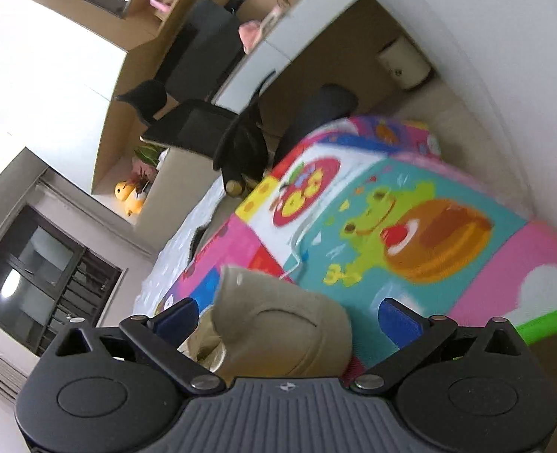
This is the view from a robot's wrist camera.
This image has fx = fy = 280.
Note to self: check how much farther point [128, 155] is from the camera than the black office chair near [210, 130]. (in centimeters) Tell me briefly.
It's 133 cm farther away.
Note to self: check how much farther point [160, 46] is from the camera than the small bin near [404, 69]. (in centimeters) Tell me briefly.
It's 22 cm farther away.
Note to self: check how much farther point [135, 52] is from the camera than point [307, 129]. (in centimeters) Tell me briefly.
It's 22 cm farther away.
